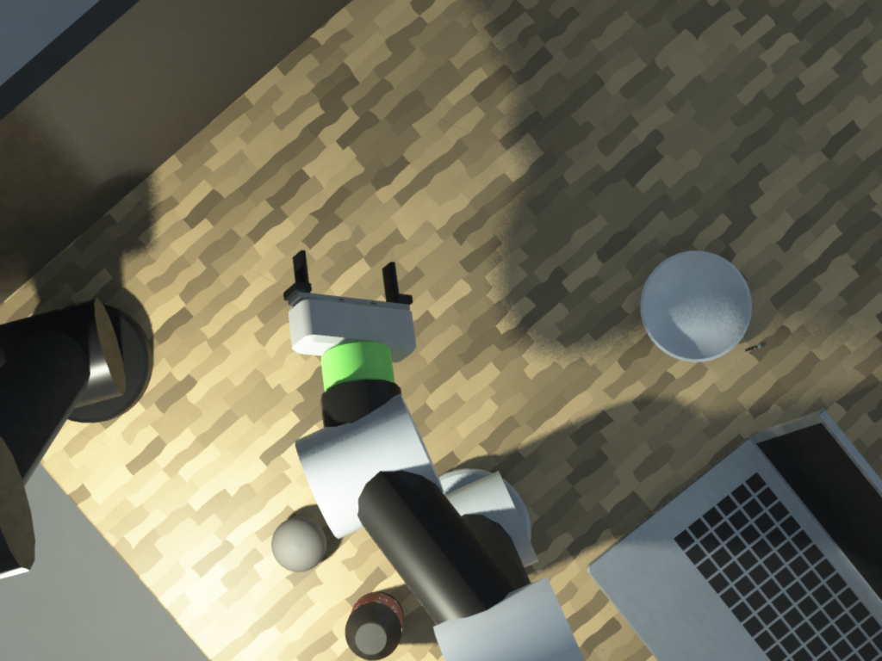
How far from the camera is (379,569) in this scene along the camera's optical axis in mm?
1941

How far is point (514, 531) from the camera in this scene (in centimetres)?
178.5

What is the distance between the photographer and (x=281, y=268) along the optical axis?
1950 mm

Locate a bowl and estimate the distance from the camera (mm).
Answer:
[696,306], 1943 mm

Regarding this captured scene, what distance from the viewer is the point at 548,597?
153.6 centimetres

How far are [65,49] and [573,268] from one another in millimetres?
704

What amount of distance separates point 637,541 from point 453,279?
0.334 metres

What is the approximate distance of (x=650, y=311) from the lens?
193.4 centimetres

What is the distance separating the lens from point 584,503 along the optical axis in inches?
76.44

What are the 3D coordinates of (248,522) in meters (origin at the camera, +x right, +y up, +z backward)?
(-0.201, -0.201, -1.943)

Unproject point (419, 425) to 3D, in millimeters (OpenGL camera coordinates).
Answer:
(-23, -100, -1945)

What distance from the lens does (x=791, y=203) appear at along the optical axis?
1949 mm

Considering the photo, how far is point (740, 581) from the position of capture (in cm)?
192.5

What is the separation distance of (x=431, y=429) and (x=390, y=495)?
1.064 feet

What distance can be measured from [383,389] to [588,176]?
404 mm

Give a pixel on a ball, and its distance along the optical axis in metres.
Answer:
(299, 544), 1.885 metres
